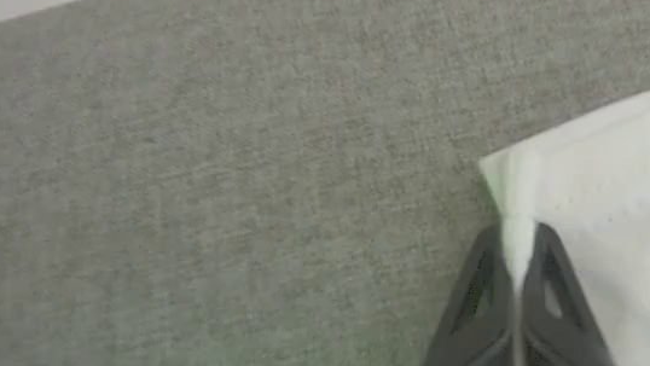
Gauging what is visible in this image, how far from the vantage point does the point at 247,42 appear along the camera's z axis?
120 millimetres

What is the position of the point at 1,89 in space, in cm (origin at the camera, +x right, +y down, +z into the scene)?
(-5.8, -1.7, 12.8)

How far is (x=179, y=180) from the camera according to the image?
0.360 feet

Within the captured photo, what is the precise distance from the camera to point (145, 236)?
10.8cm

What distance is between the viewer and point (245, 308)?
0.322 feet

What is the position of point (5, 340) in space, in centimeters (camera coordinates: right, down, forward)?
(-4.9, 2.5, 10.8)

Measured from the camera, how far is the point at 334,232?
9.9 cm

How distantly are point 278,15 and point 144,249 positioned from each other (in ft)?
0.163

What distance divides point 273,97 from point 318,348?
0.149ft

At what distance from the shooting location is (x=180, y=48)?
0.404 feet

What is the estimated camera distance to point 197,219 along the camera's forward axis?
0.106 meters

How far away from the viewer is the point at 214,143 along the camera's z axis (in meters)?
0.111

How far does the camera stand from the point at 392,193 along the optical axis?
0.325 ft

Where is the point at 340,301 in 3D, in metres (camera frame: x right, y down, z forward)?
(0.002, 0.018, 0.094)

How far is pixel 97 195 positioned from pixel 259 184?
2.8 cm
